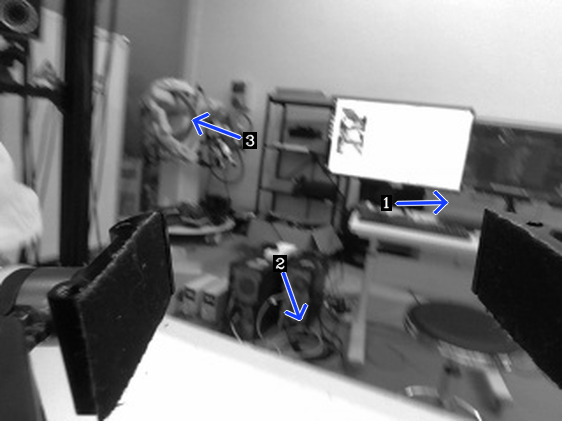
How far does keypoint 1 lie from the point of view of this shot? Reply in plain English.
Looks like 2.4 m.
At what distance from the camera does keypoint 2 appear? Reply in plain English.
Roughly 1.9 m from the viewpoint.
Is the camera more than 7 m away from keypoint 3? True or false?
false
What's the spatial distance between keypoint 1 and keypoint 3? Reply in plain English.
I'd say 2.0 m.
